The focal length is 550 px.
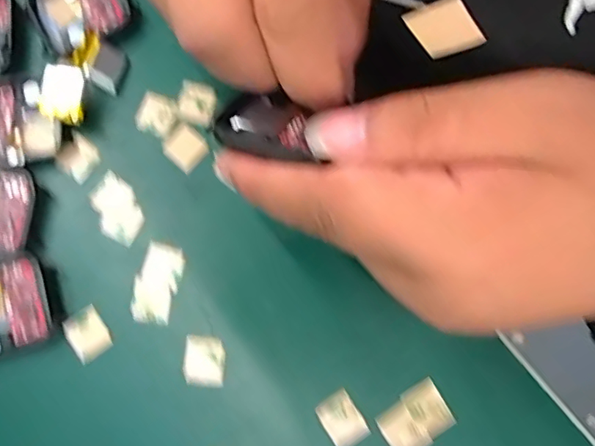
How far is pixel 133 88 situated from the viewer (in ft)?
0.825

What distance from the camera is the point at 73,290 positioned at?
231 millimetres

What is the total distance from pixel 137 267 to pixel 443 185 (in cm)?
14.1

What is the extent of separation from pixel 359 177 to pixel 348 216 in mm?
11

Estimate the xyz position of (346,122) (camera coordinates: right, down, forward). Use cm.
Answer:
(1.4, -3.0, 16.5)

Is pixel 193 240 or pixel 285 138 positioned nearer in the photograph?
pixel 285 138

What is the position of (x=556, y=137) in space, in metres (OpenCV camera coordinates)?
(0.064, -0.021, 0.143)

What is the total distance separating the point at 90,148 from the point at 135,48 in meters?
0.052

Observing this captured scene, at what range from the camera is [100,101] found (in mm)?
248

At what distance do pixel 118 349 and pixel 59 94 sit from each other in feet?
0.372

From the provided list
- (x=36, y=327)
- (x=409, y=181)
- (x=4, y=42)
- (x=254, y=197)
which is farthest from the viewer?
(x=4, y=42)

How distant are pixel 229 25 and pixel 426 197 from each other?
0.071 metres

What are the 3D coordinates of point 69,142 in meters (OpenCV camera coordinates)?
(-0.102, -0.036, 0.240)

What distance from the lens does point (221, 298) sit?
0.771 feet

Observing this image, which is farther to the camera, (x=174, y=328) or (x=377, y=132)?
(x=174, y=328)

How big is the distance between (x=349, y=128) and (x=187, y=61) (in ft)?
0.406

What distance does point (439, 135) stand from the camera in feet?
0.499

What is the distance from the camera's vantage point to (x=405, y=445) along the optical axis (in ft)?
0.742

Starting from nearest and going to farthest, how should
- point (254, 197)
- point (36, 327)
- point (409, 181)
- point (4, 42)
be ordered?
point (409, 181), point (254, 197), point (36, 327), point (4, 42)

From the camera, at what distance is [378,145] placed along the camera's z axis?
15.9 cm

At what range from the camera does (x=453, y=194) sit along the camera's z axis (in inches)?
5.70

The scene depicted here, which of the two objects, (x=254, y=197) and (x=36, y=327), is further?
(x=36, y=327)

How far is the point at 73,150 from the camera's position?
0.790 ft
